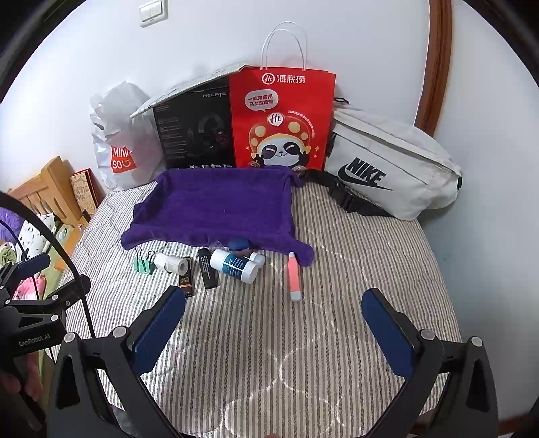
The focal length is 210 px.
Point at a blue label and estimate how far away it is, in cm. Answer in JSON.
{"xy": [232, 265], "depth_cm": 31.9}
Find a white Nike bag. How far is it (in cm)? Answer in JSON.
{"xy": [401, 169], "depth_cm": 36.8}
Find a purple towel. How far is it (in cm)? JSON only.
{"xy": [195, 207], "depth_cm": 44.8}
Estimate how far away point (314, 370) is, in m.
0.238
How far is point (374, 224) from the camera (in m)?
0.425
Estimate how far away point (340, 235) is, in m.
0.403
